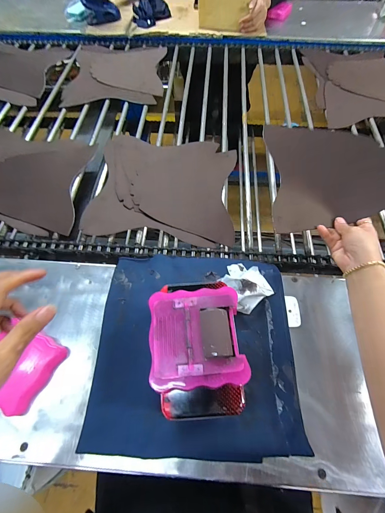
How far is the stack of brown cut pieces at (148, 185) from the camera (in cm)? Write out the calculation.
Opposite edges: (79, 224), (233, 224)
True size ≈ 35.6 cm
Size in the image = 233 − 79 = 154 px
Focal length ≈ 250 px
Distance from the camera = focal length × true size / size in the image = 250 × 35.6 / 154 = 57.8 cm
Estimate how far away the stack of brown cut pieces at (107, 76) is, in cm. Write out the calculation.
Opposite edges: (63, 88), (163, 90)
True size ≈ 31.6 cm
Size in the image = √((163 − 63)² + (90 − 88)²) = 100 px
Distance from the camera = focal length × true size / size in the image = 250 × 31.6 / 100 = 79.0 cm
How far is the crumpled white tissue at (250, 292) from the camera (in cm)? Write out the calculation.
Opposite edges: (228, 265), (256, 306)
True size ≈ 8.4 cm
Size in the image = √((256 − 228)² + (306 − 265)²) = 50 px
Distance from the camera = focal length × true size / size in the image = 250 × 8.4 / 50 = 42.0 cm
